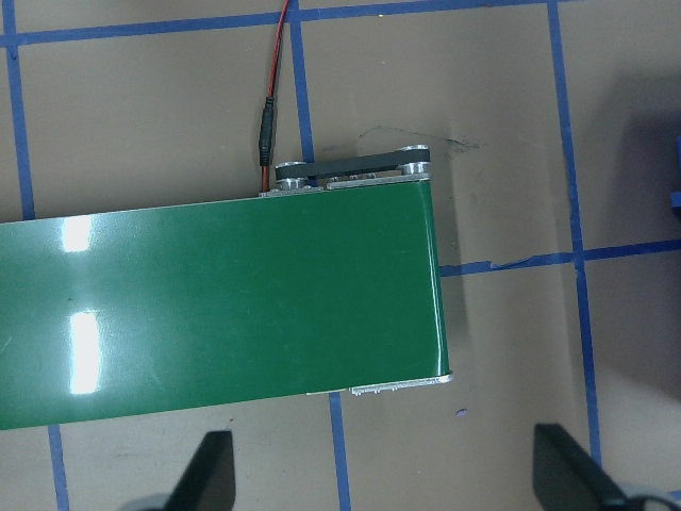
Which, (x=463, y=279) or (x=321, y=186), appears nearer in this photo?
(x=321, y=186)

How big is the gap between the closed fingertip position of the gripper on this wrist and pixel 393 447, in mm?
308

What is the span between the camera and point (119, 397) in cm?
35.9

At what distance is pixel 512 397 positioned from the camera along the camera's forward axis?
45.1 centimetres

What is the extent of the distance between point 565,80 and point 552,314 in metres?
0.216

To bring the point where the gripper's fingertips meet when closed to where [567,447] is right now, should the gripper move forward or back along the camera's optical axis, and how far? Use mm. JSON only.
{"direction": "back", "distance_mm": 32}

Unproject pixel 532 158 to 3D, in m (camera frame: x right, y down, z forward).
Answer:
(0.170, -0.086, 0.449)

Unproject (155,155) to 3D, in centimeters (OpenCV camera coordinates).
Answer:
(-16.5, -8.3, 42.4)

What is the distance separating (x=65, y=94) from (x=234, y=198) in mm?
168

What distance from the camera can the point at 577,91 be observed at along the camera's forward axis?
45.1 cm

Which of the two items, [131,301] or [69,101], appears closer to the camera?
[131,301]

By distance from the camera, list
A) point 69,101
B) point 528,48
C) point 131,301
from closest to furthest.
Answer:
1. point 131,301
2. point 69,101
3. point 528,48

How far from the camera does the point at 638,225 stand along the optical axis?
458 millimetres

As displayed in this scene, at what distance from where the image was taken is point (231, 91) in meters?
0.428

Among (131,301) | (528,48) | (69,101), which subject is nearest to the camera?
(131,301)

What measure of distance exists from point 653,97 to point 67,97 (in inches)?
20.74

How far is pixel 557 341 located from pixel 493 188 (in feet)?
0.501

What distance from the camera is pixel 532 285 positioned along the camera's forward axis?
0.451m

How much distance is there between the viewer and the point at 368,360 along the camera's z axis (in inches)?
14.65

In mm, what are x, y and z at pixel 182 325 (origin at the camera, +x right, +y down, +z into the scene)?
(-122, 54, 363)

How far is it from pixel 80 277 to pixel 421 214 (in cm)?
25.7

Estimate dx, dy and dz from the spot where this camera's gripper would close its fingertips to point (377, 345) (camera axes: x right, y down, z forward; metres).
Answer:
(0.012, 0.011, 0.213)

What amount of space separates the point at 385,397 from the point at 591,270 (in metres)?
0.223

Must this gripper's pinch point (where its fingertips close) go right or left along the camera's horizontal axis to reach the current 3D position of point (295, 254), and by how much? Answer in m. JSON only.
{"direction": "left", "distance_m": 0.050}

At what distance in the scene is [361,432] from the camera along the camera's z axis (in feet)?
1.446

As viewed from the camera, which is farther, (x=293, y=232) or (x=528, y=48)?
(x=528, y=48)

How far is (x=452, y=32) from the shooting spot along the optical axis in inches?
17.40
